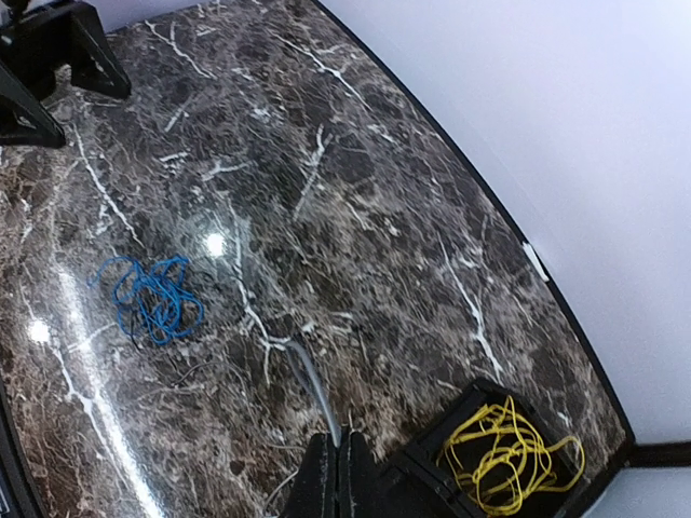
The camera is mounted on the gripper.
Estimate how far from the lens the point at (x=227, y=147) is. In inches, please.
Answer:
Its depth is about 18.8 inches.
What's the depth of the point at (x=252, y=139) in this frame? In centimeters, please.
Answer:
Close to 48.9 centimeters.
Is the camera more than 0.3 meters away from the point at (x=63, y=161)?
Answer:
yes
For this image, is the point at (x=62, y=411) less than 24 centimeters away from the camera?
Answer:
no
